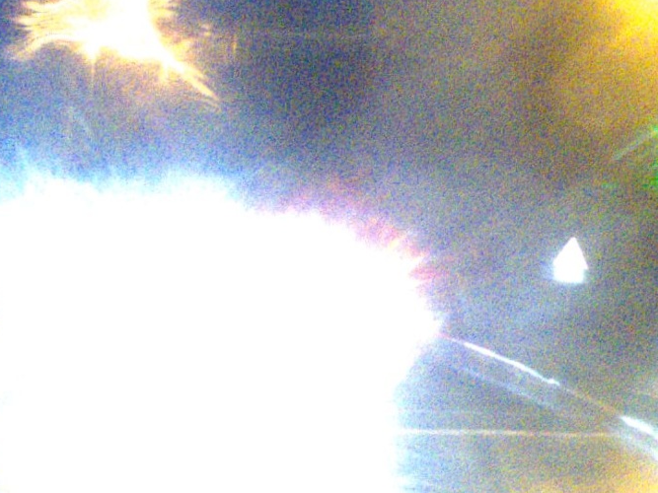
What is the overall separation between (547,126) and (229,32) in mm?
15498

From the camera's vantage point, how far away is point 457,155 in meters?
41.0

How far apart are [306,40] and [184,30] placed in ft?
6.40

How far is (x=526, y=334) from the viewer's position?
4056 cm

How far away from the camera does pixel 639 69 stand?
4016cm

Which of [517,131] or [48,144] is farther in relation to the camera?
[517,131]

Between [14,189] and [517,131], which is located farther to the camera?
[517,131]

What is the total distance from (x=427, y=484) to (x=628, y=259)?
27726 millimetres

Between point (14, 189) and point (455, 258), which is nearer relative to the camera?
point (14, 189)

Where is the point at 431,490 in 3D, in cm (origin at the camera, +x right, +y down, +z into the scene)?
(82, 188, 1281)

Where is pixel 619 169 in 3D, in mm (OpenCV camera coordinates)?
(7367, -1919, 40241)

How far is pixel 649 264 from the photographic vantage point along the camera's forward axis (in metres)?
40.2

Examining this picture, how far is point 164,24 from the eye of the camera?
26.6 m

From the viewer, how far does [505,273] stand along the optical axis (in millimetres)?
40815

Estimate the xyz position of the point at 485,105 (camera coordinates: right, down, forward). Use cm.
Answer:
(400, -345, 4066)

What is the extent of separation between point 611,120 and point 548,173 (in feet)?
6.71

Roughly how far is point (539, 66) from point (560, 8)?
10.2m

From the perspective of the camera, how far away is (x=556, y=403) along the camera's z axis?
133ft

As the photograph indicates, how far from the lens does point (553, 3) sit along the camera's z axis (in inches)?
1954

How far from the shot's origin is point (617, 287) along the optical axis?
1588 inches

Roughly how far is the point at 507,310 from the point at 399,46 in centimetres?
1518
